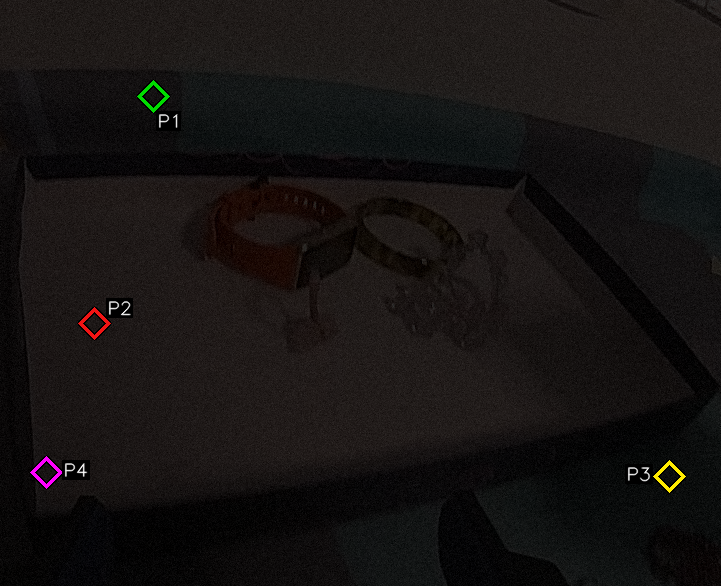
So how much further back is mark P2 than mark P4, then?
That's about 2.2in.

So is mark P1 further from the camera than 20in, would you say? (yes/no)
No.

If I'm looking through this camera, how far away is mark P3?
Close to 10.1in.

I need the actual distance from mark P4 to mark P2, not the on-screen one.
Somewhere around 2.8in.

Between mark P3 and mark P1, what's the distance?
I get 13.0in.

